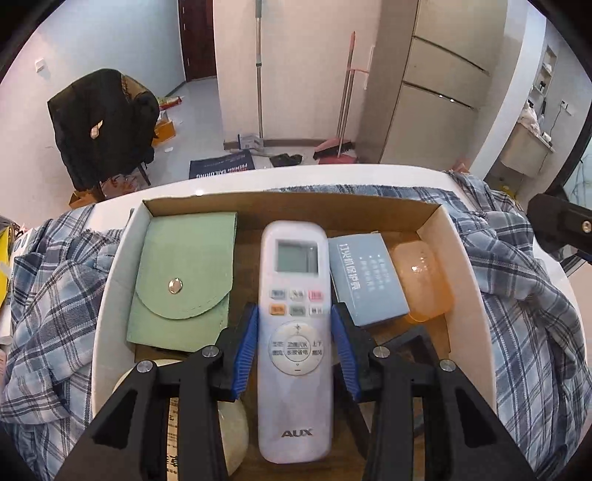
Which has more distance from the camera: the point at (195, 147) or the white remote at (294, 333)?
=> The point at (195, 147).
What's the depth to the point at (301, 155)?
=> 1.44m.
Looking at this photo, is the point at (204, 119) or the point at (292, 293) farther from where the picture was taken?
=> The point at (204, 119).
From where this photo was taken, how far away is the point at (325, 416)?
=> 0.09m.
